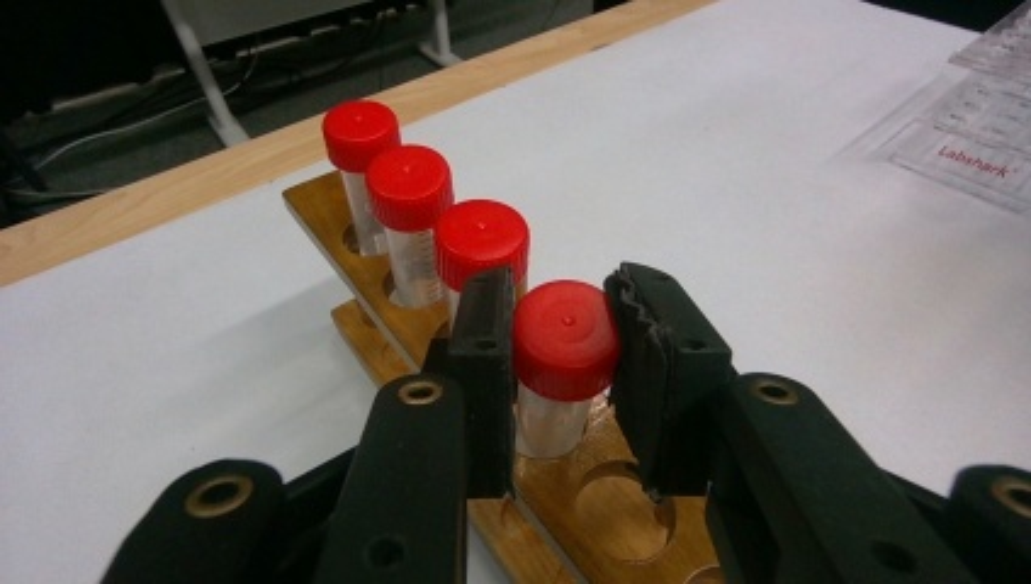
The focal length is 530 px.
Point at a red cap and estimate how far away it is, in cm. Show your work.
Location: (562, 327)
Edges: (566, 281), (566, 400)
Size in pixels = 400 - 281 = 119 px
Real size ≈ 2.1 cm
Depth = focal length · real size / size in pixels = 530 · 2.1 / 119 = 9.4 cm
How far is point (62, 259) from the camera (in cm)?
33.4
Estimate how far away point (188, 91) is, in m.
1.720
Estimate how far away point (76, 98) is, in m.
1.650
